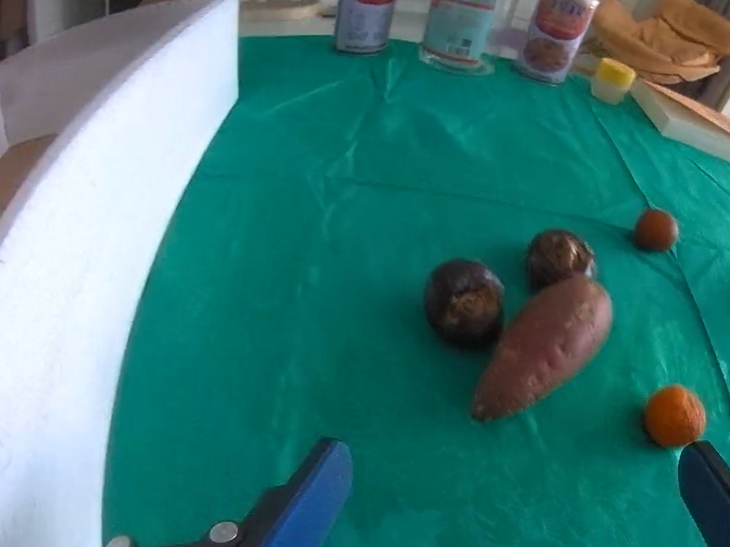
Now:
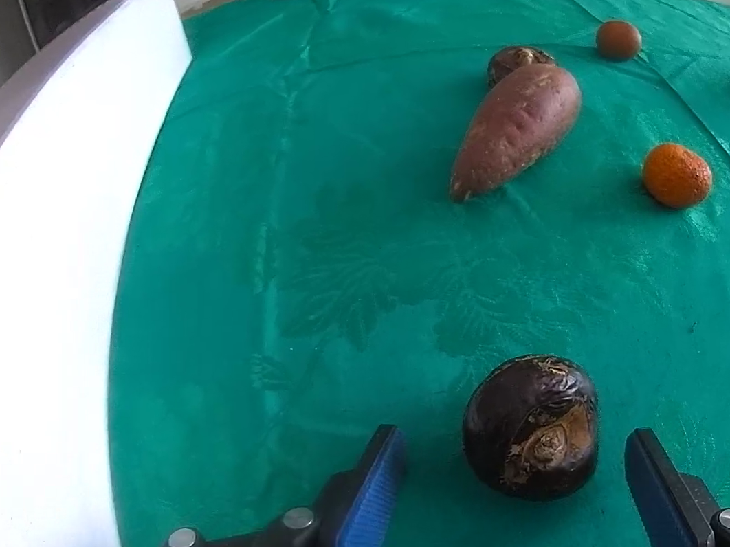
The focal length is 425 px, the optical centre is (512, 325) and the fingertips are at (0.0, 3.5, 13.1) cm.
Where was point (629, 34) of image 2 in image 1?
[669, 229]
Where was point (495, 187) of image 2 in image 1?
[513, 414]
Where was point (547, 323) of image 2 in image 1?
out of view
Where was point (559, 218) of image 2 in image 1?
[562, 446]
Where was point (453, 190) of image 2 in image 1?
[475, 410]
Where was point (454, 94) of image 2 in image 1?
[489, 266]
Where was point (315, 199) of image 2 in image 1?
[337, 360]
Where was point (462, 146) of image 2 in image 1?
[493, 365]
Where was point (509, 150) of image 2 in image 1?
[535, 387]
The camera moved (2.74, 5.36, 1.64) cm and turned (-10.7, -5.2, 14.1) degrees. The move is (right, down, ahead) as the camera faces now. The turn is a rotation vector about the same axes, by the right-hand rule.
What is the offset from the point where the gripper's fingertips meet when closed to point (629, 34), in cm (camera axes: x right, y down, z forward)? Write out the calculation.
In image 1: (669, 229)
Lens distortion: too large to triangulate
Estimated depth ≈ 22.6 cm
Right of the camera ≈ 7.8 cm
Down from the camera ≈ -19.3 cm
Offset = (right, down, depth) - fingertips = (7.8, -19.3, 22.6) - (0.0, 3.5, 13.1) = (7.8, -22.8, 9.5) cm
Between the fingers? no
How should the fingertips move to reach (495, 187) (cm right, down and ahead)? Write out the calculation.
In image 1: (513, 414)
Lens distortion: small
Without the rotation = (513, 414) rotated by (10.7, 5.2, -14.1) degrees = (563, 327)
Disparity in y = 327 - 187 = 140 px
Pixels from centre = 327 - 325 = 2 px
Depth = (focal length * move down - pixels from centre * move ahead) / disparity = (425 * 5.36 - 2 * 1.64) / 140 = (2278 - 3.28) / 140 = 2274.72 / 140 = 16.2 cm
Right of the camera ≈ -0.7 cm
Down from the camera ≈ -5.5 cm
Offset = (right, down, depth) - fingertips = (-0.7, -5.5, 16.2) - (0.0, 3.5, 13.1) = (-0.7, -9.0, 3.1) cm
Between the fingers? no
